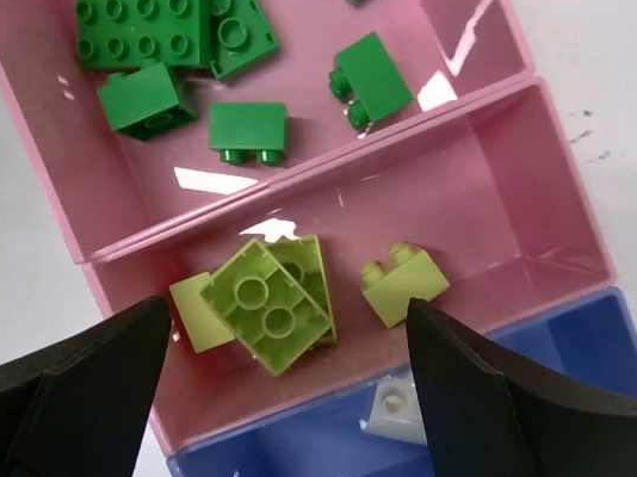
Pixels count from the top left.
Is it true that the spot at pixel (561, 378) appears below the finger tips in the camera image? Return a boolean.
True
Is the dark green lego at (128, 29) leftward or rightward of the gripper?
Left
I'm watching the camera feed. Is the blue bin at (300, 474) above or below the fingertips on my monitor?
Below
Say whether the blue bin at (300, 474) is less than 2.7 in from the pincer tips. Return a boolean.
False
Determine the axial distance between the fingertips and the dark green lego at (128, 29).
12.3 cm
